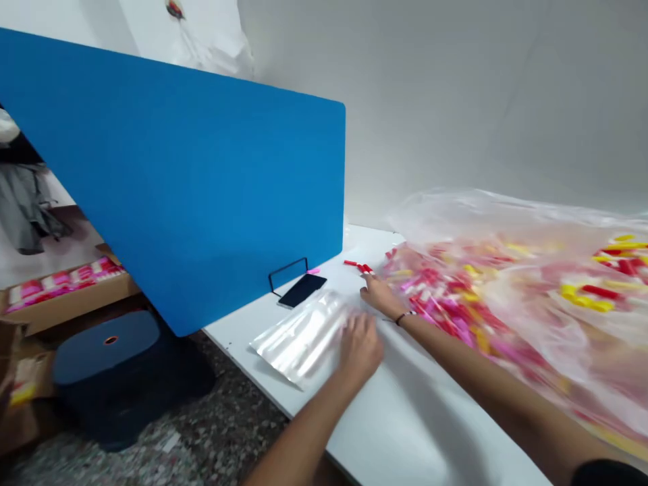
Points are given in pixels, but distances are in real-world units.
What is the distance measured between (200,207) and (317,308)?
14.66 inches

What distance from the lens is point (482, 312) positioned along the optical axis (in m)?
0.396

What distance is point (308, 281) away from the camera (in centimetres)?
65.7

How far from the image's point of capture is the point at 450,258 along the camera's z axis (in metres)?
0.549

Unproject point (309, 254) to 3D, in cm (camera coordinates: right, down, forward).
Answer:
(-4.9, 4.8, 67.8)

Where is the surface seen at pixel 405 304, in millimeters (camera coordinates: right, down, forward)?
(176, 177, 477)

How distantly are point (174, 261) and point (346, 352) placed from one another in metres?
0.376

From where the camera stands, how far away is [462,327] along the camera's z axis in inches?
15.84

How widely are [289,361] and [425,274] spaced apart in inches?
14.27

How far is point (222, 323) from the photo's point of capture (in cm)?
49.3

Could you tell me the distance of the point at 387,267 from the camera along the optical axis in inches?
25.34

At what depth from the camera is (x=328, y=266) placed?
741 mm

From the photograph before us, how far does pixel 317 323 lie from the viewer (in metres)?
0.459

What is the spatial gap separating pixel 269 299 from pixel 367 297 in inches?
10.61

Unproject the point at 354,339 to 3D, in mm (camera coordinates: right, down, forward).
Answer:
(53, 230, 388)

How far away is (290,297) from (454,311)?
0.377 m

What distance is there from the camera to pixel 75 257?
1.025 m
